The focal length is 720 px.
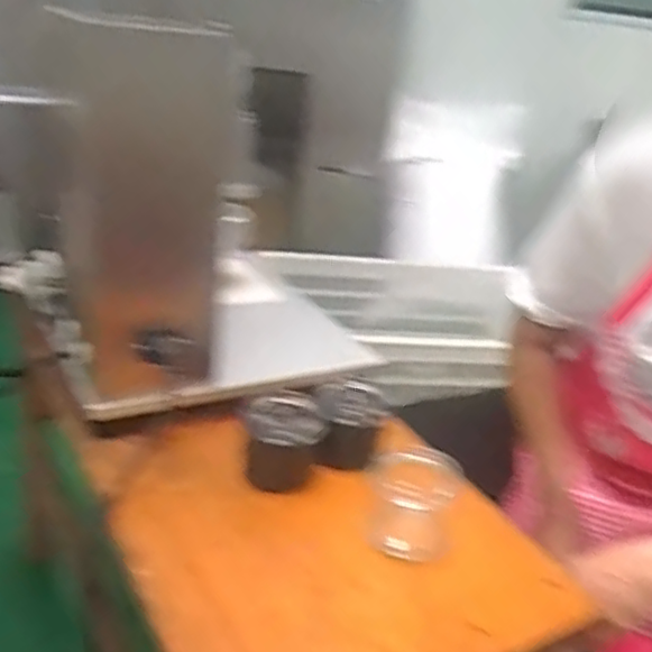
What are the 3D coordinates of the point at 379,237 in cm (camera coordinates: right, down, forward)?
(15.1, -24.4, 201.0)

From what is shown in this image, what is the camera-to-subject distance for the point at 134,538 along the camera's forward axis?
0.52m

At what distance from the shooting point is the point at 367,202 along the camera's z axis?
193.0 cm

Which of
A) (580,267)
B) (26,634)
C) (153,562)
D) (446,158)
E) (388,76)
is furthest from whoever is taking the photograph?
(446,158)

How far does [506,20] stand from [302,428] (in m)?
1.67

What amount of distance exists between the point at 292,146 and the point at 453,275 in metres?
0.54

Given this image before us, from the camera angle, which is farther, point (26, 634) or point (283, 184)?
point (283, 184)

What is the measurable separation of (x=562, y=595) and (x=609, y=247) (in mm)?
398

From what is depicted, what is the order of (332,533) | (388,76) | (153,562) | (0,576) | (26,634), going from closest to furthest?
(153,562) < (332,533) < (26,634) < (0,576) < (388,76)

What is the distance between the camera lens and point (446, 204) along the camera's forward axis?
2066 mm

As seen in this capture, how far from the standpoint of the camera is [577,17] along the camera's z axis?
1.95 metres

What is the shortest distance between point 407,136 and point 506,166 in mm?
388

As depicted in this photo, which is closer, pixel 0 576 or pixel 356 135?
pixel 0 576

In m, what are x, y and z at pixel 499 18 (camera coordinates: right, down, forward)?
(0.452, -0.793, 1.899)

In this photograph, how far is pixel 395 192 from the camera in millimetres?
1957

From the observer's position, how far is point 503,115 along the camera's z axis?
6.672 feet

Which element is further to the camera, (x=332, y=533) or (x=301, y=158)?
(x=301, y=158)

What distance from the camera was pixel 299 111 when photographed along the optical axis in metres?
1.73

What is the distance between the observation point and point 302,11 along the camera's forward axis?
1576mm

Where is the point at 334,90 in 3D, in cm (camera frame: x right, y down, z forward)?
(2.3, -55.6, 174.1)

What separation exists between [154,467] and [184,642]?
171mm

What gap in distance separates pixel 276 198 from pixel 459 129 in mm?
546

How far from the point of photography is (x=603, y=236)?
29.94 inches
